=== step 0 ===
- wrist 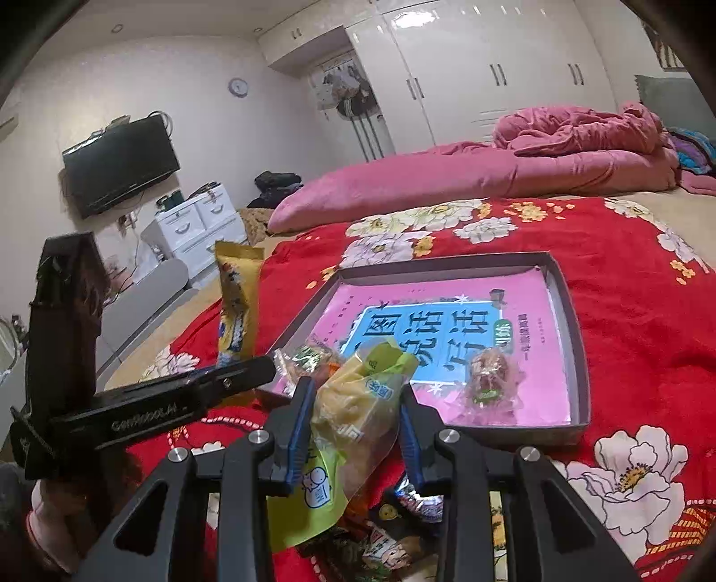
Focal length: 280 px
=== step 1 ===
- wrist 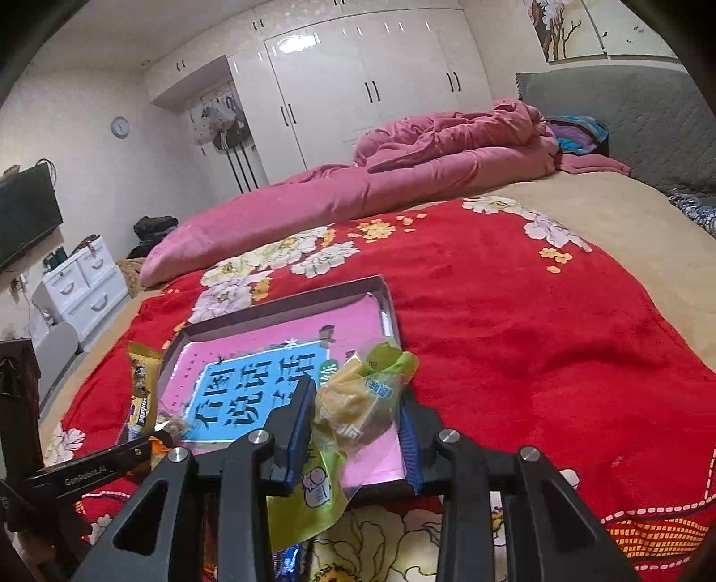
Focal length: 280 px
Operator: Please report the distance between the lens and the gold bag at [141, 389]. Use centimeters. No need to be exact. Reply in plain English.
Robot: I'd estimate 17 cm.
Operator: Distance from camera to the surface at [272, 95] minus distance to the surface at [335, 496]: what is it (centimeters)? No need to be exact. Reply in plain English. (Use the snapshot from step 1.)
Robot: The surface at [272, 95] is farther by 182 cm.
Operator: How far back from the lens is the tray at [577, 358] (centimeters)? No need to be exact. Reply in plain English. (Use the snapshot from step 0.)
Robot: I'd estimate 16 cm.
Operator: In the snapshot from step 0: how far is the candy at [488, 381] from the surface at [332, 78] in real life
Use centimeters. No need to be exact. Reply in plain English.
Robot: Roughly 371 cm.
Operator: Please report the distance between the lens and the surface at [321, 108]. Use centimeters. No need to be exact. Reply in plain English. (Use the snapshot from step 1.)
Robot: Around 202 cm.
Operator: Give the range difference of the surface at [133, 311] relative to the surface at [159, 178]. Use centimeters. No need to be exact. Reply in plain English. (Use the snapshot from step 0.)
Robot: Estimated -29 cm.
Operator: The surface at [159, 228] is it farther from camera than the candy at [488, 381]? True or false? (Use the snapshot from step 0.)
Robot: True
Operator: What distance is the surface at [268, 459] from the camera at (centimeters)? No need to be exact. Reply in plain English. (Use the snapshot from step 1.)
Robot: About 7 cm.
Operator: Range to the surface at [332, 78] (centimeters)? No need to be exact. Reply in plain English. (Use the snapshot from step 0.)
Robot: 243 cm or so.
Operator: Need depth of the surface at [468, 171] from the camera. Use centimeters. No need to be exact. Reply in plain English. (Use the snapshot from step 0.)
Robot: 58 cm, roughly.
